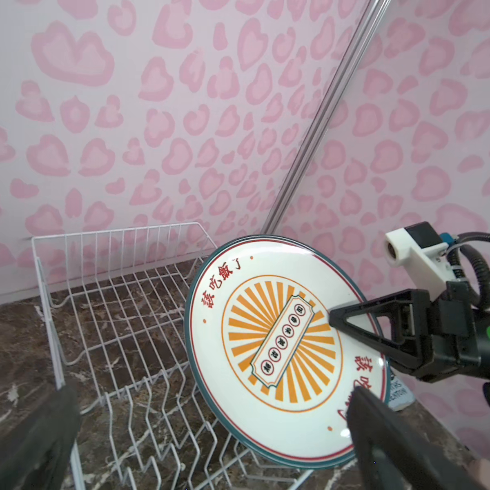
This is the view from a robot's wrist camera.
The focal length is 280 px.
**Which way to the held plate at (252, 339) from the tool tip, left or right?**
right

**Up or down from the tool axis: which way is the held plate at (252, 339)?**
down

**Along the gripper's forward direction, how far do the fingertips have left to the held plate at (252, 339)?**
13.9 cm

